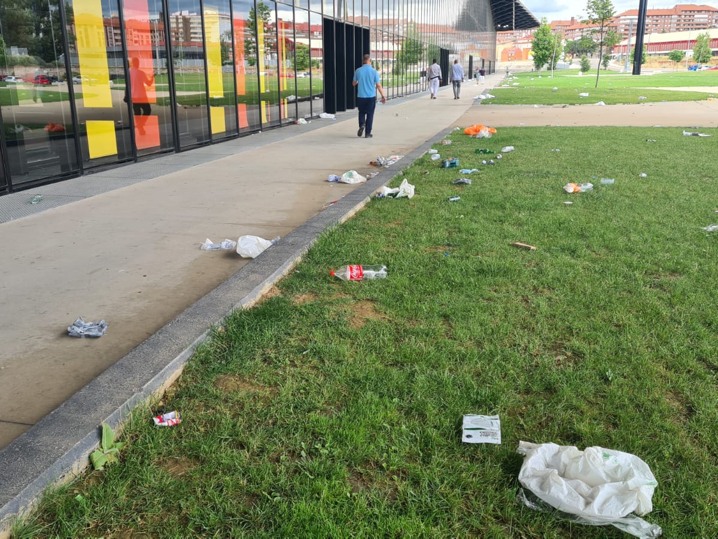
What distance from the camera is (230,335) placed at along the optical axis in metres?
3.67

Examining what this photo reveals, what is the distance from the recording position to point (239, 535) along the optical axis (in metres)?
2.18

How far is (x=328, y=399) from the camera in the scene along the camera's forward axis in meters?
3.03

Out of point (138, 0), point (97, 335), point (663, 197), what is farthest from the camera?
point (138, 0)

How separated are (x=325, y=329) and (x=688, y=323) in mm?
2186

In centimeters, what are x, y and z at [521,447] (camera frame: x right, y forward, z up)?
(67, 262, -73)

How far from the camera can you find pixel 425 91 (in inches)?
1509

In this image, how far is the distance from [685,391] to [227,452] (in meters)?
2.18

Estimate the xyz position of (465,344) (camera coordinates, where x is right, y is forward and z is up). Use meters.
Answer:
(0.60, 3.59, -0.42)

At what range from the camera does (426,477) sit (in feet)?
8.10

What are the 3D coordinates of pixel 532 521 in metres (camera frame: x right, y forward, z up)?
(0.62, 2.28, -0.90)

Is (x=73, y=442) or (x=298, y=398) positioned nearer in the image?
(x=73, y=442)

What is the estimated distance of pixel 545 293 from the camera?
438 cm

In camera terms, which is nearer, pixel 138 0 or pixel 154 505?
pixel 154 505

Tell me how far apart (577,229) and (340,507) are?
438 cm

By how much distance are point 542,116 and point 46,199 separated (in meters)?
15.3

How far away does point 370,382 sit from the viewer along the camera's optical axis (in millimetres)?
3165

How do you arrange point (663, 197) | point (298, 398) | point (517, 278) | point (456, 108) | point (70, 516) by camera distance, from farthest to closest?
point (456, 108) > point (663, 197) > point (517, 278) > point (298, 398) > point (70, 516)

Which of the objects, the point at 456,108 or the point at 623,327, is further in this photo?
the point at 456,108

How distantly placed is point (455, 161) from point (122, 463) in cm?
804

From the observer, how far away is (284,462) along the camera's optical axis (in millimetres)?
2568

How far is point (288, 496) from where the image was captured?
238cm

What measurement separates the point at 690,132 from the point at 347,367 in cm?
1360
